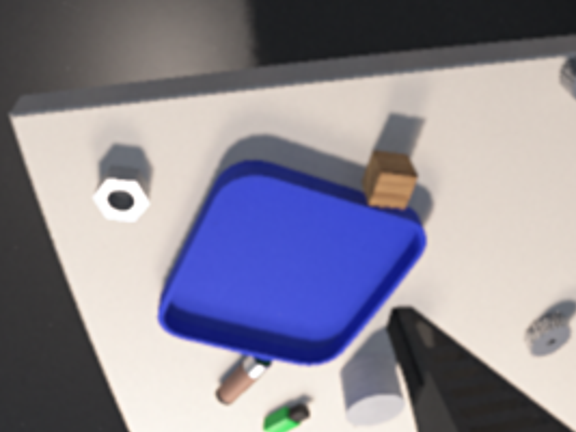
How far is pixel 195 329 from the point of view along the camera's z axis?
0.47 m

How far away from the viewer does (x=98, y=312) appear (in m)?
0.46

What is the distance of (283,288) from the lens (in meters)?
0.46

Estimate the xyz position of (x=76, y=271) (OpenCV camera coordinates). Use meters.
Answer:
(-0.163, 0.047, 0.432)

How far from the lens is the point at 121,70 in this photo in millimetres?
1195

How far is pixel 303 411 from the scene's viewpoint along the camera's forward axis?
0.56m

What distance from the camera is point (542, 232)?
0.46 metres

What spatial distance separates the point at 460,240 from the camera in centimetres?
45.3

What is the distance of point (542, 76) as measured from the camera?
0.37 m
